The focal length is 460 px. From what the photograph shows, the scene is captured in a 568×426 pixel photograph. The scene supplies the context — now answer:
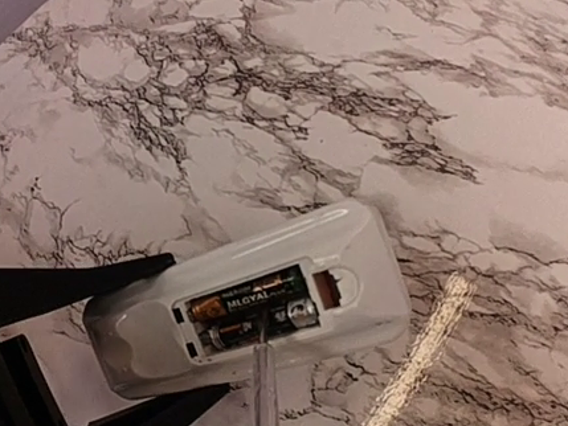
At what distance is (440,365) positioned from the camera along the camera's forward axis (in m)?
0.232

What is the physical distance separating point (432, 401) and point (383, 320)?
0.390 feet

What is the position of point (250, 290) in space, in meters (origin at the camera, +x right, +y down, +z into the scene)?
(-0.011, 0.026, 0.151)

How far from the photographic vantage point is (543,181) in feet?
0.903

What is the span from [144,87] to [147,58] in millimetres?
40

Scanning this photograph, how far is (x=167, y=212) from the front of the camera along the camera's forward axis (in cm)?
30.5

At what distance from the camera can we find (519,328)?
234 mm

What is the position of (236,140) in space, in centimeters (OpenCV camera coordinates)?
(-3.4, -5.2, 32.7)

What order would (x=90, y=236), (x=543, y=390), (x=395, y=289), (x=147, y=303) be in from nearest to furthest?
(x=395, y=289) < (x=147, y=303) < (x=543, y=390) < (x=90, y=236)

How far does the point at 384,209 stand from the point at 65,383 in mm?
232

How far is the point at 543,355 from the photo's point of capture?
0.224 meters

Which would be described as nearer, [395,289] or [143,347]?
[395,289]

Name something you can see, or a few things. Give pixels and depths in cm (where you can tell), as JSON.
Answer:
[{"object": "darker battery", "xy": [253, 332], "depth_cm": 15.3}, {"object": "clear handle", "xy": [264, 398]}]

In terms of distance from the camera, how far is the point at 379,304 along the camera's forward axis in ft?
0.452

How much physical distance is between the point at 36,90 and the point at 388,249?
40.7cm

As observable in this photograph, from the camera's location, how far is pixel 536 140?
0.955 feet

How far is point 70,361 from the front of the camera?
0.260 metres

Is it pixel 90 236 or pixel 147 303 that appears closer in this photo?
pixel 147 303
